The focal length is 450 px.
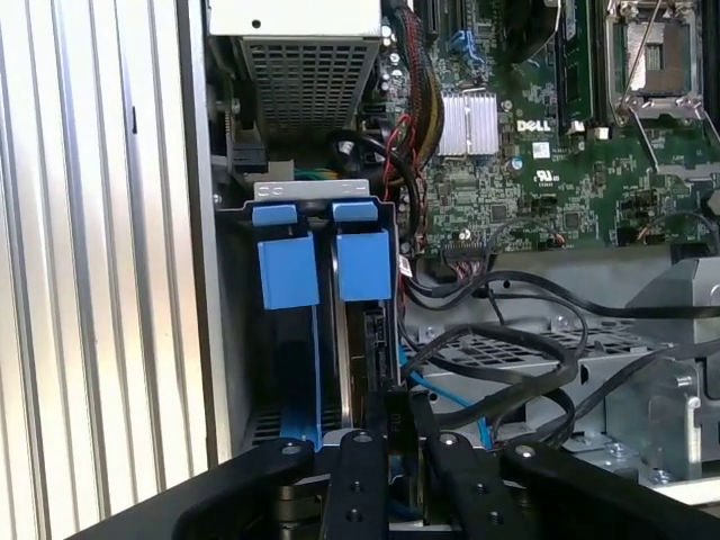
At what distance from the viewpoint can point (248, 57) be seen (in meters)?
0.172

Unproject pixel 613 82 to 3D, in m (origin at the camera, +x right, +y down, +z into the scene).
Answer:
(0.192, -0.146, 0.333)

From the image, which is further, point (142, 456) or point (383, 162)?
point (142, 456)

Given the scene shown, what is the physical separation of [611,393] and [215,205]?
0.752 ft

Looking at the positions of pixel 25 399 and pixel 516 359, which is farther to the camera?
pixel 25 399

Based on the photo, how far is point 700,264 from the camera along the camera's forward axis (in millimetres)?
262

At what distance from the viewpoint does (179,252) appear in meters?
0.309

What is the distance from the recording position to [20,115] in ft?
0.953

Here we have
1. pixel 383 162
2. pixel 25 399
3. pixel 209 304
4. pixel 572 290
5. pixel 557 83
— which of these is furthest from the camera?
pixel 572 290

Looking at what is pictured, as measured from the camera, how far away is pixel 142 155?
305mm

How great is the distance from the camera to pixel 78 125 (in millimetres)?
297

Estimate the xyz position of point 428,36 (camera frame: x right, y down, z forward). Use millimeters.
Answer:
(48, -168, 310)

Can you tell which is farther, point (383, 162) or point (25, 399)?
point (25, 399)

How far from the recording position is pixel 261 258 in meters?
0.168

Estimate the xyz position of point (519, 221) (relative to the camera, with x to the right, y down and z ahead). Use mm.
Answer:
(117, -40, 324)

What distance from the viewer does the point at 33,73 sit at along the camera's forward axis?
29.2cm

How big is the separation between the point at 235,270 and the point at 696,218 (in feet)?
1.179

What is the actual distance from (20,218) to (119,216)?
62 millimetres

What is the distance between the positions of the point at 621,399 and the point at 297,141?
0.245m

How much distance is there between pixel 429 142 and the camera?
0.253 m

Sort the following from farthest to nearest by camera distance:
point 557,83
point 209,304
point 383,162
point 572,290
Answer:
point 572,290, point 557,83, point 383,162, point 209,304

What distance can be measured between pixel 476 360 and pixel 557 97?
206 mm

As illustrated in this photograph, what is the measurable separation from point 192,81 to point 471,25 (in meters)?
0.244
